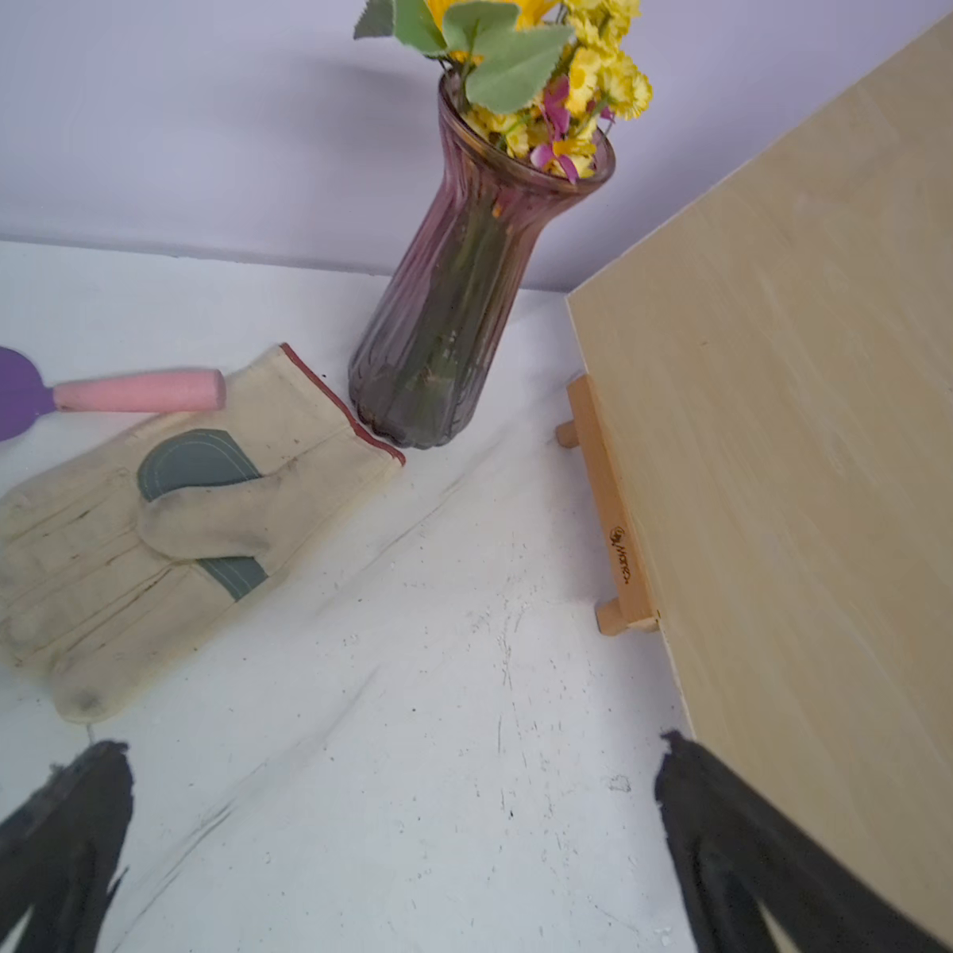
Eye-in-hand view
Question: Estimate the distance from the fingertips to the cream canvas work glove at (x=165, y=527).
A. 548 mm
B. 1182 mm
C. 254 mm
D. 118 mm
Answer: C

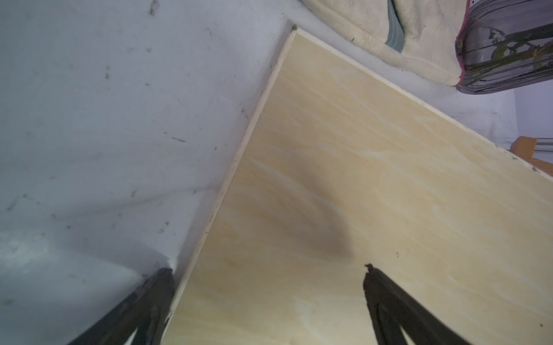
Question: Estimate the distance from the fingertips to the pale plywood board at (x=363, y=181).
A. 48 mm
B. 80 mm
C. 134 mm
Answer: B

